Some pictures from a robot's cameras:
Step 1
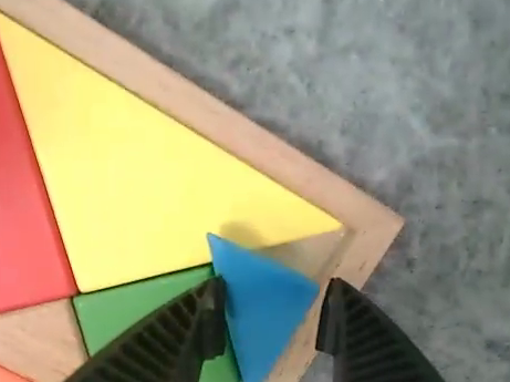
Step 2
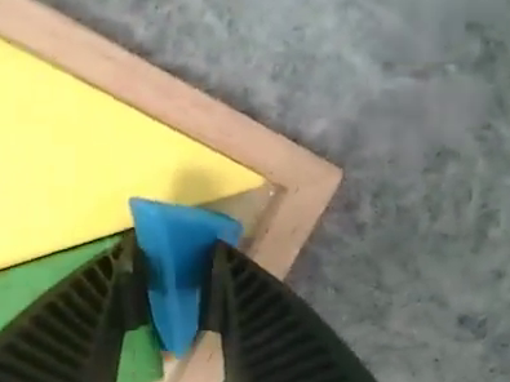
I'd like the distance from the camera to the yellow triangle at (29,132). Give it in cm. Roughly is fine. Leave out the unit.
12

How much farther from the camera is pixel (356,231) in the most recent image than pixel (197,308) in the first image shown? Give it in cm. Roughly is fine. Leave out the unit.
3

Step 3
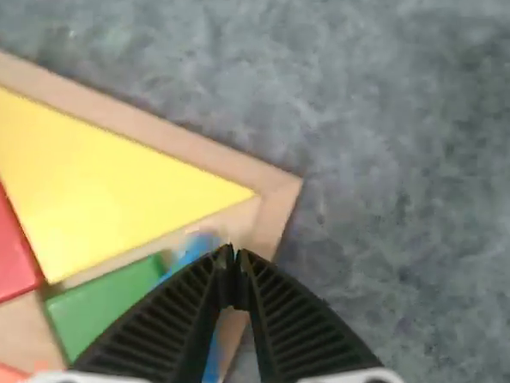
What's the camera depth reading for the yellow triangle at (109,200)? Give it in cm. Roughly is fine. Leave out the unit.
12

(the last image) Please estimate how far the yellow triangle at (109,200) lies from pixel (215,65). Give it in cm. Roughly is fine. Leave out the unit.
6

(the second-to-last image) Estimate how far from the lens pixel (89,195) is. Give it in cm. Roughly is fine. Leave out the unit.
12

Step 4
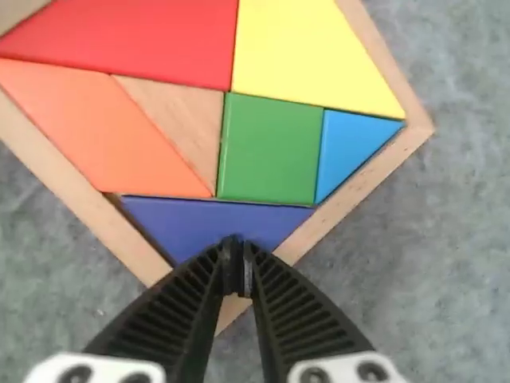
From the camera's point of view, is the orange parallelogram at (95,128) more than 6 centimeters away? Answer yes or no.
yes

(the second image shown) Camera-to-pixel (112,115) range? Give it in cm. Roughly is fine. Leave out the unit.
12

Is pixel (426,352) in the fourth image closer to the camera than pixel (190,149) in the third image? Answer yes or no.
no

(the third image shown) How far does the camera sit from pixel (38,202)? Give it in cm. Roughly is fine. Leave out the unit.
12

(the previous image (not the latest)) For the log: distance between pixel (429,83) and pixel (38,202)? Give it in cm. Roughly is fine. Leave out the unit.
13

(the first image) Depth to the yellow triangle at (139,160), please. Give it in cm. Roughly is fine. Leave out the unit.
12

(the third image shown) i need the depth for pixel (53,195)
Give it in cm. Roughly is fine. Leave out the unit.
12

